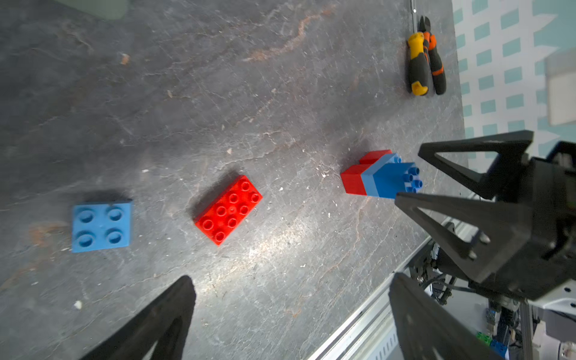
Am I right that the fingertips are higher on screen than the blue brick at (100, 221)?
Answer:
no
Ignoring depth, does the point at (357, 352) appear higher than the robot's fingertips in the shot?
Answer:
no
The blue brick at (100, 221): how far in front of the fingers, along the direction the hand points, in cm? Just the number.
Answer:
5.7
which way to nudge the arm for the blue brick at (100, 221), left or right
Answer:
left
